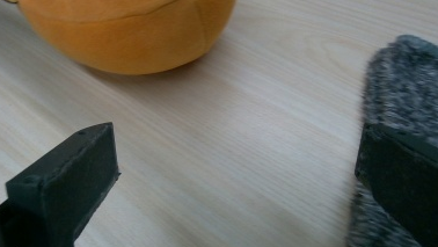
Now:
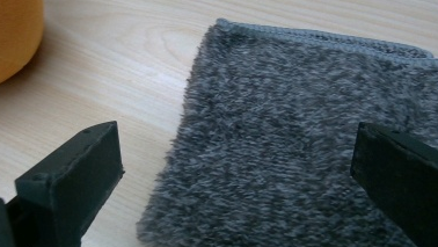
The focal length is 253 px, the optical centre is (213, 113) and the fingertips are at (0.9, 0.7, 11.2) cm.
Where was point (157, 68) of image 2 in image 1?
[322, 76]
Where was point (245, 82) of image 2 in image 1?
out of view
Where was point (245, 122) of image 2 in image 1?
out of view
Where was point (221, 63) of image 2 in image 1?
[408, 80]
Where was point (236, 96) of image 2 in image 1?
[435, 118]
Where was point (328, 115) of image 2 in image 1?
out of view
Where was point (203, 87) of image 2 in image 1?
[400, 102]
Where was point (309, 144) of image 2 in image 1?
out of view
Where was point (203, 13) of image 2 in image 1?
[361, 28]
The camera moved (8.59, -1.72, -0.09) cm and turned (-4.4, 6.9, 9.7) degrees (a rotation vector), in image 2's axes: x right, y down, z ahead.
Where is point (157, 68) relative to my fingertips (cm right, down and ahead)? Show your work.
In image 1: (322, 76)
Lens distortion: small
Corrected for the turn = (322, 76) rotated by (4.4, -6.9, -9.7) degrees = (280, 43)
Shift in x = 280 - 157 = 123 px
Pixels from centre = 280 - 213 = 67 px
Depth = (focal length * move right - pixels from centre * move ahead) / shift = (253 * 8.59 - 67 * (-0.09)) / 123 = (2173.27 - (-6.03)) / 123 = 2179.3 / 123 = 17.7 cm
Right of the camera = (x - centre x) * depth / focal length = (157 - 213) * 17.7 / 253 = -3.9 cm
Down from the camera = (y - centre y) * depth / focal length = (68 - 113) * 17.7 / 253 = -3.1 cm
From the fingertips = (right, down, depth) - fingertips = (-3.9, -3.1, 17.7) - (0.9, 0.7, 11.2) = (-4.8, -3.8, 6.5) cm
Between the fingers? no
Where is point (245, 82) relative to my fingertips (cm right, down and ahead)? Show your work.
In image 1: out of view, so can't triangulate
Depth by eye ≈ 15.0 cm
Right of the camera = (x - centre x) * depth / focal length = (245 - 213) * 15.0 / 253 = 1.9 cm
Down from the camera = (y - centre y) * depth / focal length = (82 - 113) * 15.0 / 253 = -1.8 cm
From the fingertips = (right, down, depth) - fingertips = (1.9, -1.8, 15.0) - (0.9, 0.7, 11.2) = (1.0, -2.5, 3.8) cm
Between the fingers? no
